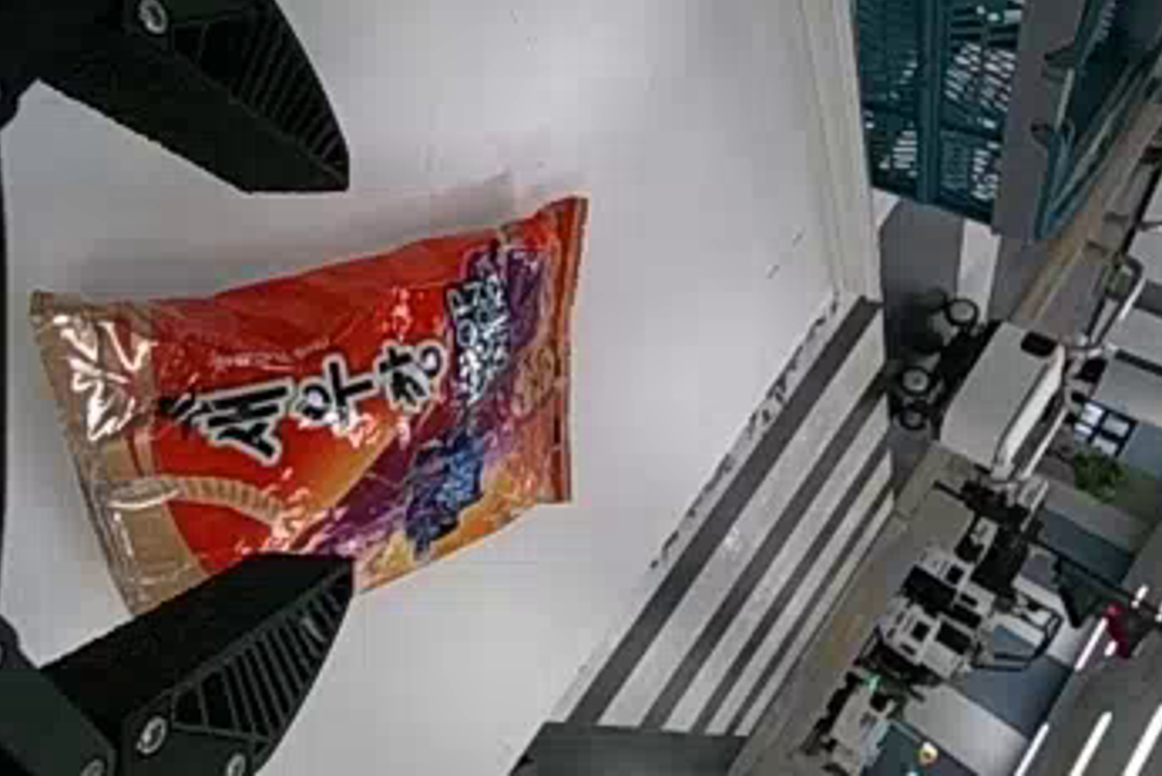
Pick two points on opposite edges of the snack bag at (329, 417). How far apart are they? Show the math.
Physical size ≈ 22.0 cm
Opposite edges: (74, 463), (570, 375)
Apparent size = √((570 - 74)² + (463 - 375)²) = 504 px
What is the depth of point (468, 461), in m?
0.32
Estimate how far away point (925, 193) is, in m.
0.58
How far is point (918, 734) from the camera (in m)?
12.29
